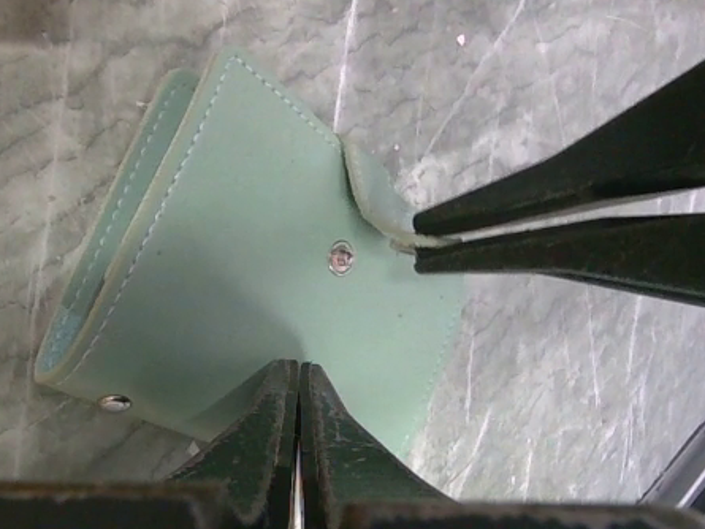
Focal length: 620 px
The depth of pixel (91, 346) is 0.114 meters.
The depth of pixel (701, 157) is 0.098 meters.
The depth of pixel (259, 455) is 0.086 meters.
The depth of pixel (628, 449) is 0.332 meters.
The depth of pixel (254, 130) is 0.136 meters.
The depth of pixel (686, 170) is 0.102 meters.
